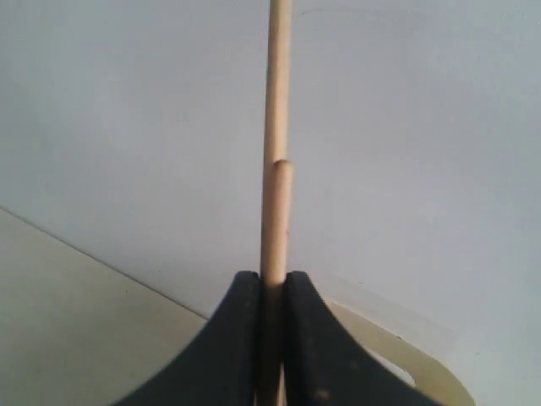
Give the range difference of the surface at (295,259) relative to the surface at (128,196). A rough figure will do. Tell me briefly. I'd say -9 centimeters.
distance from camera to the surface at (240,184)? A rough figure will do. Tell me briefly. It's 41 centimeters away.
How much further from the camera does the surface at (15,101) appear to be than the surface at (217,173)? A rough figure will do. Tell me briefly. Roughly 12 centimeters farther from the camera.
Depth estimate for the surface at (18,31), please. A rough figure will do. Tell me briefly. 48 centimeters, roughly.
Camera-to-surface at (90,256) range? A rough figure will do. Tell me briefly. Approximately 59 centimeters.
